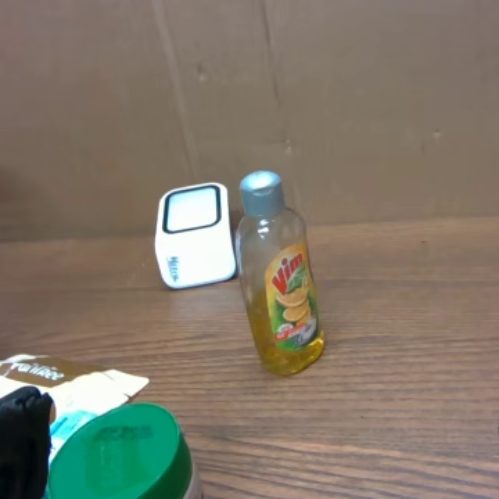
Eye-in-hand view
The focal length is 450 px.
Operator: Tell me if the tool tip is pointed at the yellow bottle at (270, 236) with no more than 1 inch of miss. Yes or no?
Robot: No
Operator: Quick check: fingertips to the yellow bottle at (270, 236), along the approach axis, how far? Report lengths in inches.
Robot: Roughly 9 inches ahead of the tips.
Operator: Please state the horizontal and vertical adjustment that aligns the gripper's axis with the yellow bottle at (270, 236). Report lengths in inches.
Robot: Move the gripper 1 inch to the left and 2 inches down.
